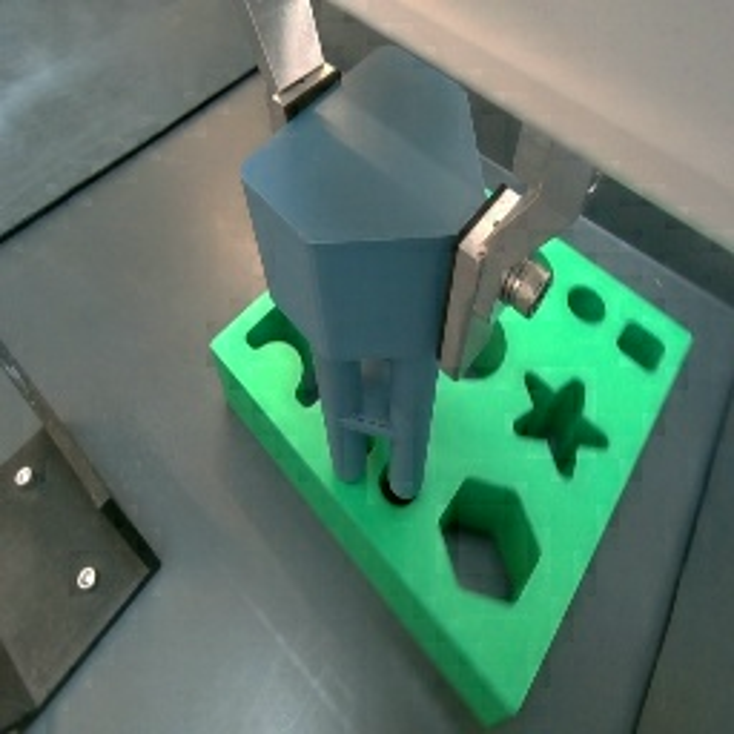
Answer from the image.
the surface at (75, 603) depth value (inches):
10
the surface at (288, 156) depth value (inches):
5
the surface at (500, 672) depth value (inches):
8
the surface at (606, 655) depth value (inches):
10
